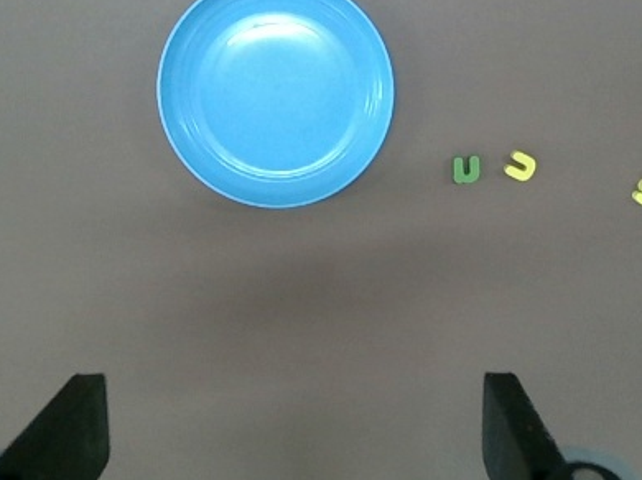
The move that takes the tool tip to the blue plate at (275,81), in its own frame, is 4.4 cm left, 8.4 cm up and 39.5 cm forward.
